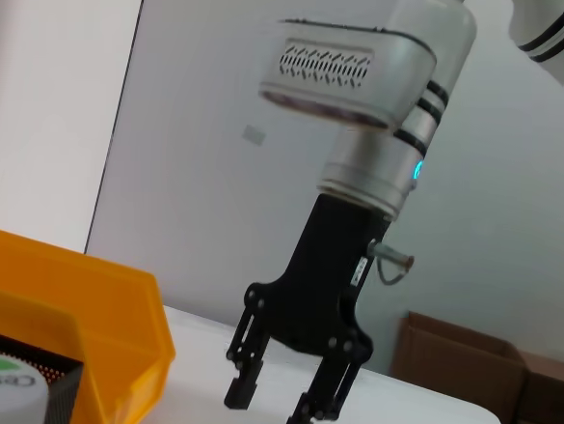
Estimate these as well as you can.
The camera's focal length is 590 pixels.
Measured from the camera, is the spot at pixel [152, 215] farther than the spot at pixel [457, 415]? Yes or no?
Yes
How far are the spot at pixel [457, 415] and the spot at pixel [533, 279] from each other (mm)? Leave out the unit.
2107
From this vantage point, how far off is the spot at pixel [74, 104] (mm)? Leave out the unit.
720
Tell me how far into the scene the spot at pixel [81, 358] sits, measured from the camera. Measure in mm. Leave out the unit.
355
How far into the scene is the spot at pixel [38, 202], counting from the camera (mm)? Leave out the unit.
705
